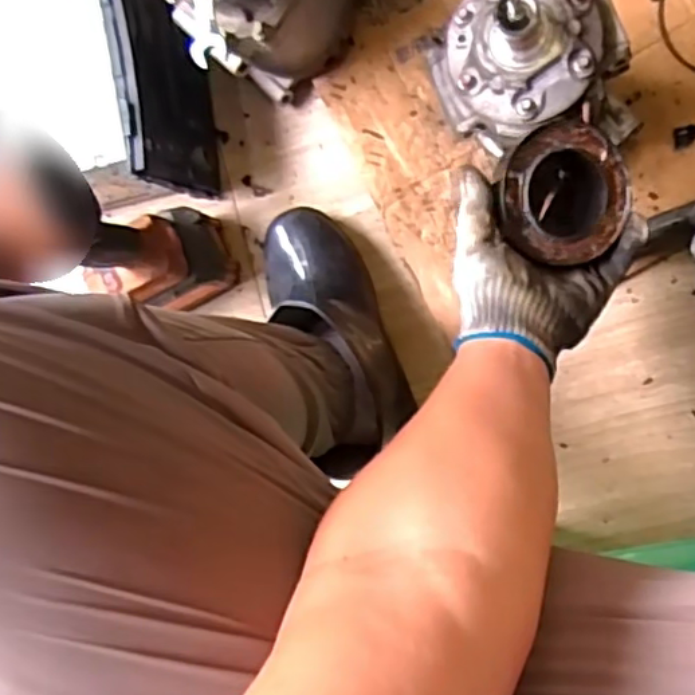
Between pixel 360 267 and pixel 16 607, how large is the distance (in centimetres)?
48.8

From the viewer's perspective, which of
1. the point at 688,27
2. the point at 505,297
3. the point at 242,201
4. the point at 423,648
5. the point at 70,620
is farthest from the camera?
the point at 242,201

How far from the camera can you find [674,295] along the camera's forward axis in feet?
2.16

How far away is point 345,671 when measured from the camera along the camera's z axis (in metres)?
0.23

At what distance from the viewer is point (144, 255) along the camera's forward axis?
69.1 cm

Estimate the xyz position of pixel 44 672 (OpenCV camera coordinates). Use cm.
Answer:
(-11.1, 12.1, 28.4)

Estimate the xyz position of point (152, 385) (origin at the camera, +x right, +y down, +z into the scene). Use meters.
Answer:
(-0.081, 0.017, 0.329)

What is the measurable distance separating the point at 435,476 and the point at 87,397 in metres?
0.15

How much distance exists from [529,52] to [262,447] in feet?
1.19

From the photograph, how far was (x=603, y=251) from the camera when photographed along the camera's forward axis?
20.55 inches

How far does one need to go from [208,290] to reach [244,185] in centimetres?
12.2

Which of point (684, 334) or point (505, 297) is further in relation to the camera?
point (684, 334)

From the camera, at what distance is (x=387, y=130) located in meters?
0.74

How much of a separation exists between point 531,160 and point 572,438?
0.28 metres

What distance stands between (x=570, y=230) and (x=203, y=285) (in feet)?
1.16

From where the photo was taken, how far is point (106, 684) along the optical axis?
288 mm

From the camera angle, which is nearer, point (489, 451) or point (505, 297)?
point (489, 451)

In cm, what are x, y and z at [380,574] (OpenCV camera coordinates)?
(1.3, 8.8, 28.4)

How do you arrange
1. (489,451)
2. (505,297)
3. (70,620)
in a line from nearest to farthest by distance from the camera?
(70,620)
(489,451)
(505,297)

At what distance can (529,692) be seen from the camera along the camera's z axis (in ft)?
0.97

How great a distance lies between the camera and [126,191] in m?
0.78

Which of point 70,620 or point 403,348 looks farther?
point 403,348

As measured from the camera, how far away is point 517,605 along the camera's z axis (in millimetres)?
285
